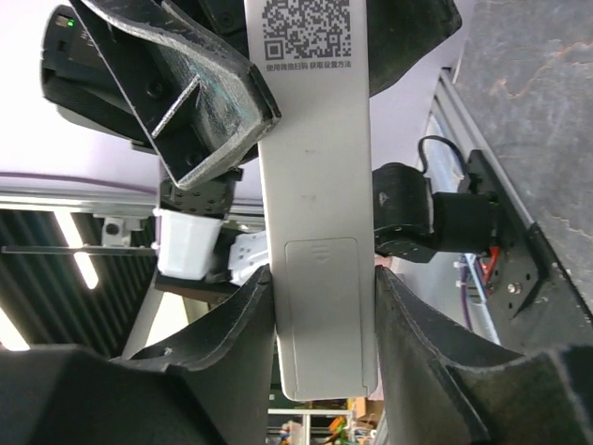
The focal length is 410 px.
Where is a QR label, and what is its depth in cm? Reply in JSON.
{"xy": [306, 23], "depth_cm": 11.2}
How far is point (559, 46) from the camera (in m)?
0.332
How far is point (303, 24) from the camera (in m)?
0.112
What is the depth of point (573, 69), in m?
0.313
